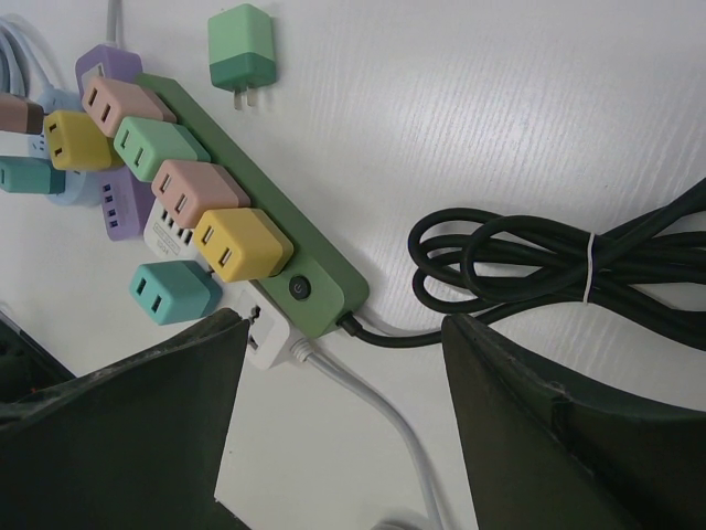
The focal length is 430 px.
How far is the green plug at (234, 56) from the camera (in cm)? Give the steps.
Actual span ≈ 4.4 cm
Edges: (210, 58), (273, 53)
Apparent span = √((273 - 210)² + (58 - 53)²) = 63 px
Depth = focal length · actual span / apparent span = 430 · 4.4 / 63 = 30.0 cm
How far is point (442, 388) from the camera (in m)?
0.27
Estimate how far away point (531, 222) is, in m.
0.21
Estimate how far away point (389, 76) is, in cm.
25.7
